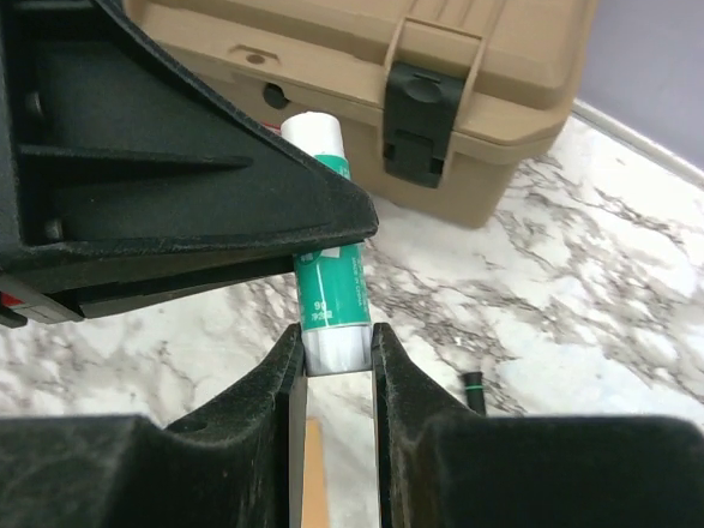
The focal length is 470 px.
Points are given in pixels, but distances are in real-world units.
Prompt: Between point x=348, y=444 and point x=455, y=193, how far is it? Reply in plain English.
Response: The Euclidean distance from point x=455, y=193 to point x=348, y=444 measures 241 mm.

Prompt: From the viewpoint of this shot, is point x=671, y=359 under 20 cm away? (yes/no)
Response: no

